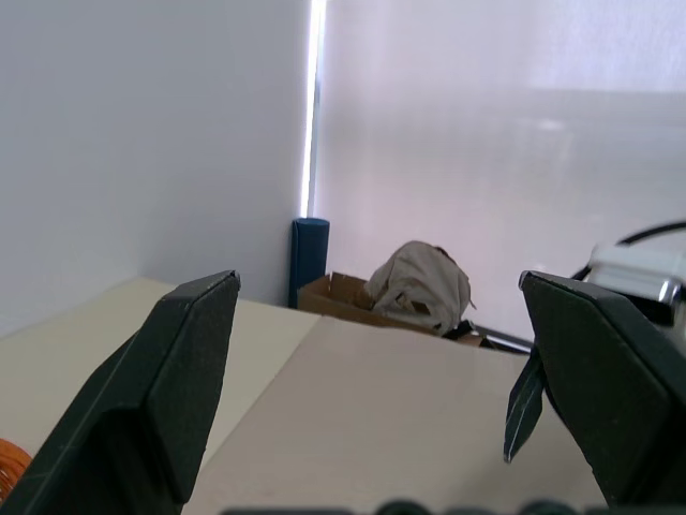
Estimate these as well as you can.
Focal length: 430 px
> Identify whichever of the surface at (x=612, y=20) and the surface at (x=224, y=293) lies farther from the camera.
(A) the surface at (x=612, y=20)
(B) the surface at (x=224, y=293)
A
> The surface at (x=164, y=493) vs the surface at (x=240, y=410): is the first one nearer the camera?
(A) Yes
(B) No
A
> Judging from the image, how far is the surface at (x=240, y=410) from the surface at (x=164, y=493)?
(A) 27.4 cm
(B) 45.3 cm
B
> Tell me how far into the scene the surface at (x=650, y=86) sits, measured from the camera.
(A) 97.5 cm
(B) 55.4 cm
A
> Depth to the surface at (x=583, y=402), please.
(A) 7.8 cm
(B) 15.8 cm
A
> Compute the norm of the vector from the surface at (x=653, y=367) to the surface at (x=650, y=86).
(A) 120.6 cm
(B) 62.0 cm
A
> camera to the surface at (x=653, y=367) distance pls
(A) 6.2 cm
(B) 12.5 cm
A
